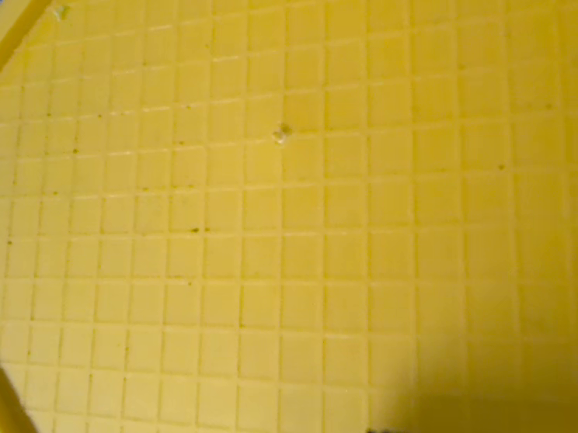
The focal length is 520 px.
Input: Is it the point at (x=40, y=136) or the point at (x=220, y=61) that's farther from the camera?
Output: point at (x=40, y=136)
Input: I want to know how far the point at (x=40, y=136) is from the point at (x=220, y=61). Report lengths in m. Leave out the unit.
Output: 0.057
Input: The point at (x=332, y=60) is it farther from camera than the point at (x=102, y=283)?
Output: No
